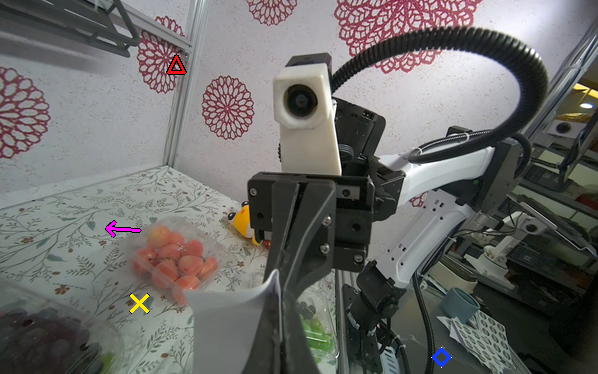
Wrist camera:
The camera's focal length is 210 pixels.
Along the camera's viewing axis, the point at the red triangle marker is 71.3 cm out.
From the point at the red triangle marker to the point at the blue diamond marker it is 109.1 cm.
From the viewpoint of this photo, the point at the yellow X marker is 35.7 cm away.
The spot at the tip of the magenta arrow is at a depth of 46.2 cm.
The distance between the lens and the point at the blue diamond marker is 49.8 cm.
